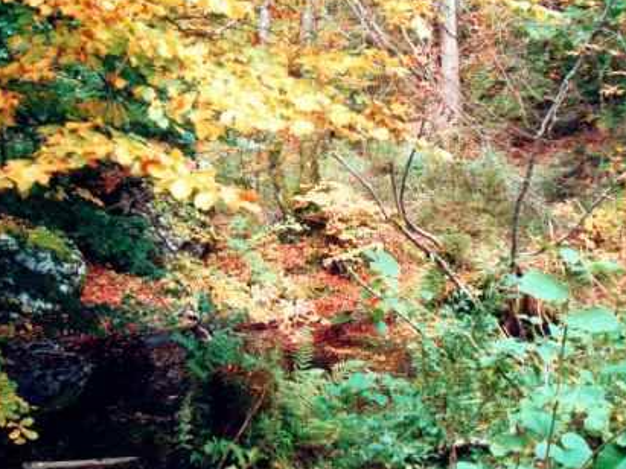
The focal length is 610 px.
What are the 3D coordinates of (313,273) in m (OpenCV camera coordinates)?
(0.00, 0.62, 9.77)

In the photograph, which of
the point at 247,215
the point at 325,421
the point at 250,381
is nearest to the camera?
the point at 325,421

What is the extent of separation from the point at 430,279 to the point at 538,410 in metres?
4.39

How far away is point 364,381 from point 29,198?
146 inches

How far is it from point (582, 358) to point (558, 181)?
8089 mm

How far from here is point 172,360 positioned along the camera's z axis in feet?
23.9

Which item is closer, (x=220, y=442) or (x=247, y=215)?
(x=220, y=442)

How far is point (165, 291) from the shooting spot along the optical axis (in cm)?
687

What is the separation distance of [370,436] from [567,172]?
26.7ft

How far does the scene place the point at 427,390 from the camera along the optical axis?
13.6 feet

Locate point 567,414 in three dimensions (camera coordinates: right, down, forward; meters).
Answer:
(0.74, 0.53, 1.77)

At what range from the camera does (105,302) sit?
693 cm

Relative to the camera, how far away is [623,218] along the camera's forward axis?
642cm

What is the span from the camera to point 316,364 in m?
7.43

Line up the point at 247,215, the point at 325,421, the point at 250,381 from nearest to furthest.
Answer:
1. the point at 325,421
2. the point at 250,381
3. the point at 247,215

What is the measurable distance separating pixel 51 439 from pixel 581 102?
10.9m

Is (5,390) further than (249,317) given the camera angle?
No

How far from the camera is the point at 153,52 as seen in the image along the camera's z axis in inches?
105

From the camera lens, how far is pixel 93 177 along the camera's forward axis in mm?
7086

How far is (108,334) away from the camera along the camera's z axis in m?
7.54

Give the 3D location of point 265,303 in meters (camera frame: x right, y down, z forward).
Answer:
(-0.54, 0.80, 7.04)

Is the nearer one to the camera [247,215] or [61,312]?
[61,312]

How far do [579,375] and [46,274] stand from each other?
6040 mm
